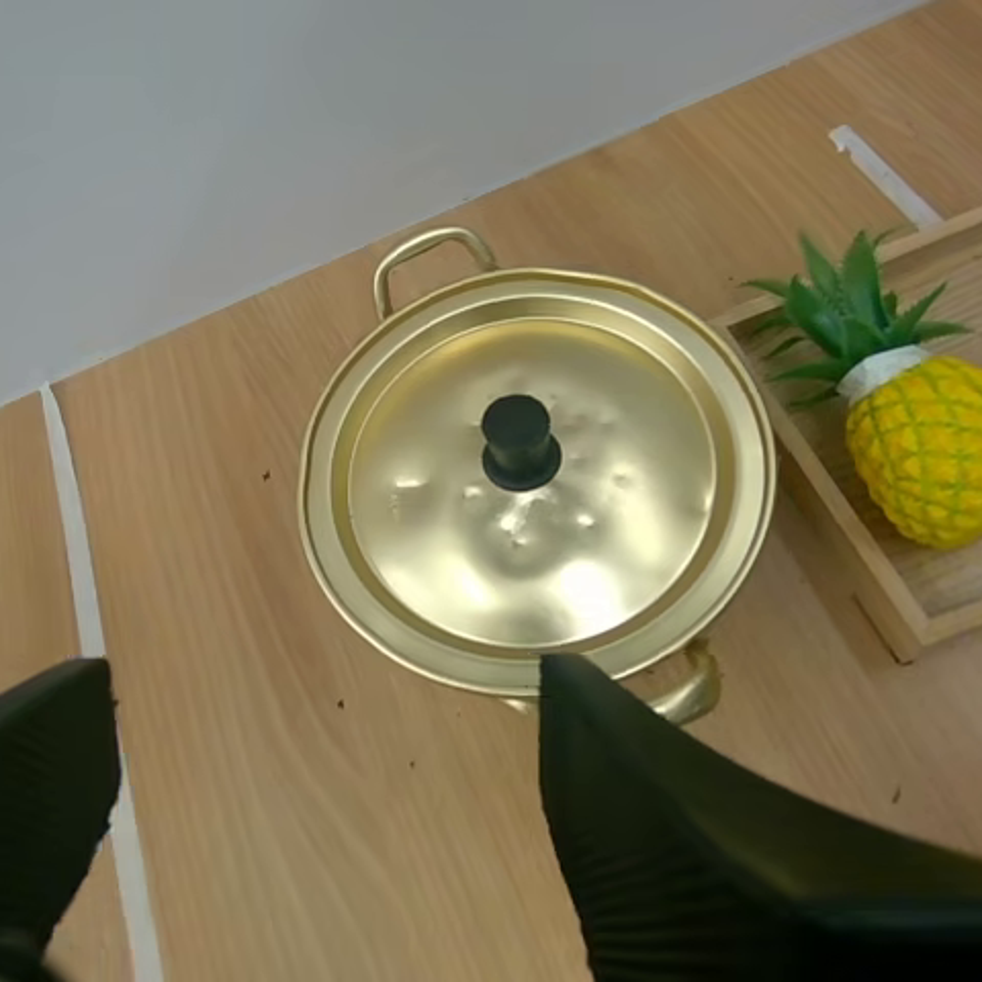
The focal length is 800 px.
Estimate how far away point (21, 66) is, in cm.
30.9
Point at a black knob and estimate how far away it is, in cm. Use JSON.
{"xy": [520, 440], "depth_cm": 26.2}
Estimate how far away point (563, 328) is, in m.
0.315
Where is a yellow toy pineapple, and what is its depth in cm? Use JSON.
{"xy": [929, 420], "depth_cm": 27.3}
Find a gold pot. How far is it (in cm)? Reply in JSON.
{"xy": [532, 481], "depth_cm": 27.8}
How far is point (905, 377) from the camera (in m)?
0.286
